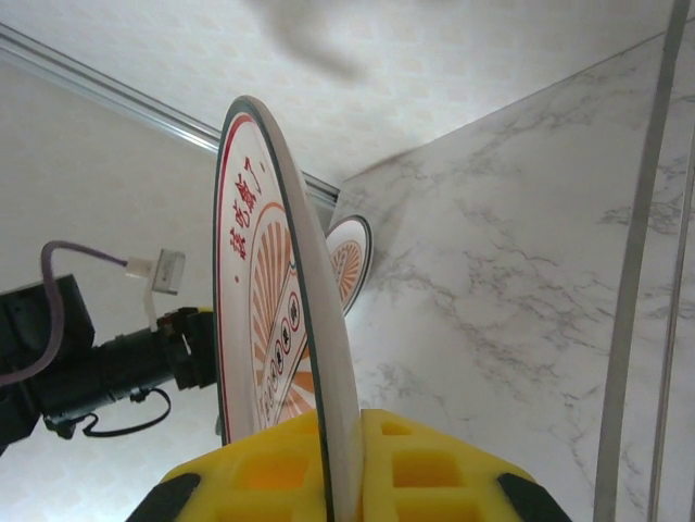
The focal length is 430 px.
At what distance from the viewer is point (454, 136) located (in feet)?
1.90

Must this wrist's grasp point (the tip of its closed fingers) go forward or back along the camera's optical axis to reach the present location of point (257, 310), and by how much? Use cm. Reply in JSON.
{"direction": "forward", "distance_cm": 8.5}

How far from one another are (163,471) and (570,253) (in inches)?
28.77

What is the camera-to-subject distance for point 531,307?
38.2cm

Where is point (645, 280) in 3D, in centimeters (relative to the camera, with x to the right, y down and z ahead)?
(21.6, 1.1, 30.6)

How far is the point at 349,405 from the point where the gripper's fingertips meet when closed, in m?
0.03

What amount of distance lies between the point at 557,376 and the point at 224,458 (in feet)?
1.09

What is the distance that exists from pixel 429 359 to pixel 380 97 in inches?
13.24

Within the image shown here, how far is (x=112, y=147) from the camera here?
2.380ft

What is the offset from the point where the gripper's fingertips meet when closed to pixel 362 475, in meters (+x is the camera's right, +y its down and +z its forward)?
(0.002, -0.005, -0.030)

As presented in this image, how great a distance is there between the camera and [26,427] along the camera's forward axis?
34.3 cm

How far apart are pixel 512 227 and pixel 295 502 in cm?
42.1

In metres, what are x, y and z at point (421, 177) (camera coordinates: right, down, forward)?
(0.107, -0.124, 0.614)

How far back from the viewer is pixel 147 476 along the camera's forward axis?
2.372ft

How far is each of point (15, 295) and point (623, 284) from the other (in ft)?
1.55

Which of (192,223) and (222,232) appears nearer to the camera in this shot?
(222,232)

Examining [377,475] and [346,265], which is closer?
[377,475]

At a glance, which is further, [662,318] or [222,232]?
[662,318]

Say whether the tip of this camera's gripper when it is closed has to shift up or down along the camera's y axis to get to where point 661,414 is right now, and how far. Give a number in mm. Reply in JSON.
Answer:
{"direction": "down", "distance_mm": 60}

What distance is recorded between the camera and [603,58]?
15.86 inches

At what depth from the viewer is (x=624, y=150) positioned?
35.5 centimetres

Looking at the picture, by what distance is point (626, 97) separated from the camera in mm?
371

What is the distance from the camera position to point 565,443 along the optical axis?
0.32m

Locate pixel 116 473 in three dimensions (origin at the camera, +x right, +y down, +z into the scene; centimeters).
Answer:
(-38.2, 34.6, 70.1)

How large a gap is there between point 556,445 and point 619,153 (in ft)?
0.80

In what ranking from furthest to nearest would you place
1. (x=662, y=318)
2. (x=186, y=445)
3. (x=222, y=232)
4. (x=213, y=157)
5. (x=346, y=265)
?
(x=213, y=157), (x=186, y=445), (x=346, y=265), (x=662, y=318), (x=222, y=232)

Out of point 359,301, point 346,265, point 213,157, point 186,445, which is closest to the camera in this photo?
point 359,301
